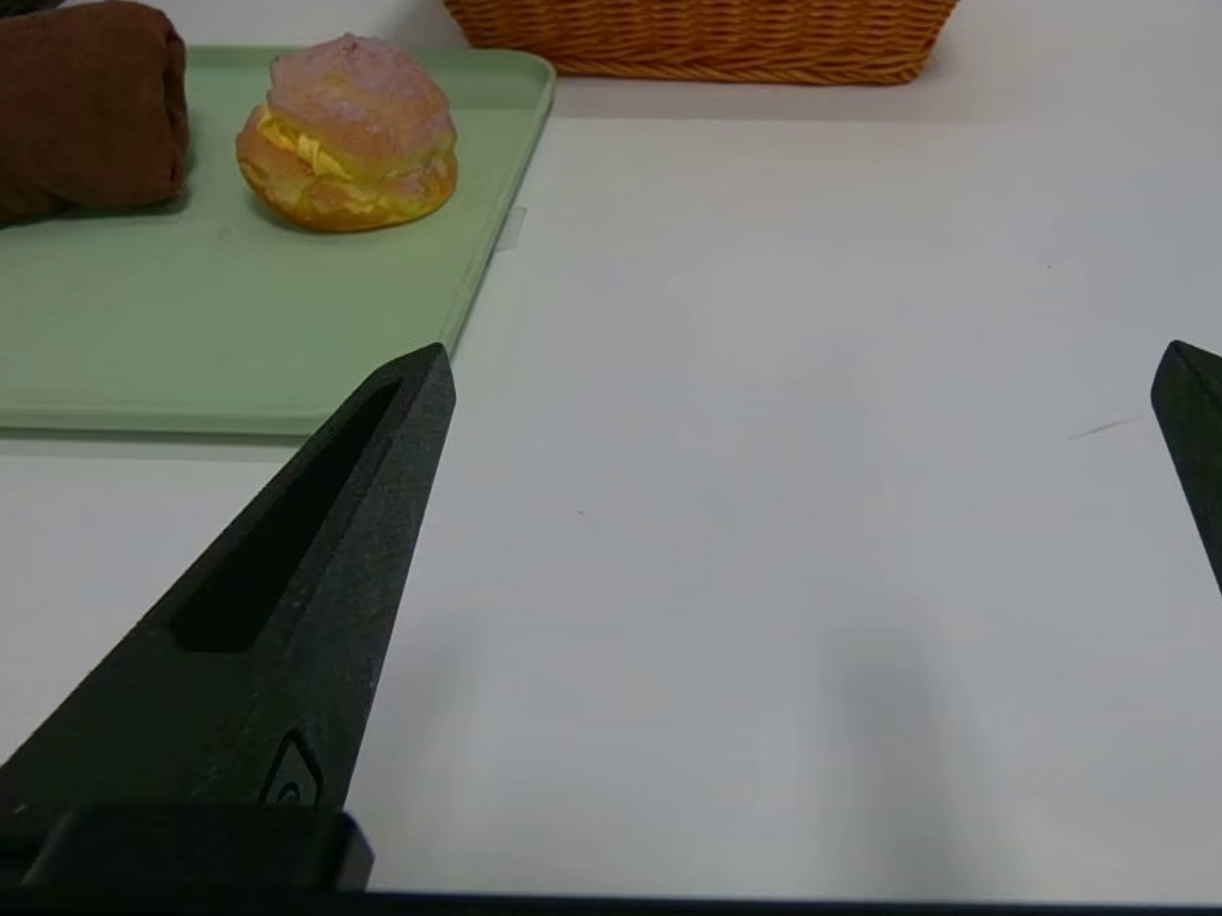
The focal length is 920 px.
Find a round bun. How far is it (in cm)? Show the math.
Location: (346, 142)
Endpoints: (240, 164), (448, 108)
Apparent span = sqrt((448 - 240)**2 + (164 - 108)**2) = 215 px
Actual span ~ 7.6 cm
Depth = focal length * actual span / apparent span = 920 * 7.6 / 215 = 32.5 cm
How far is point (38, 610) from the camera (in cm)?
21.7
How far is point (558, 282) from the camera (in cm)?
32.2
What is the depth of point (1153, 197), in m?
0.374
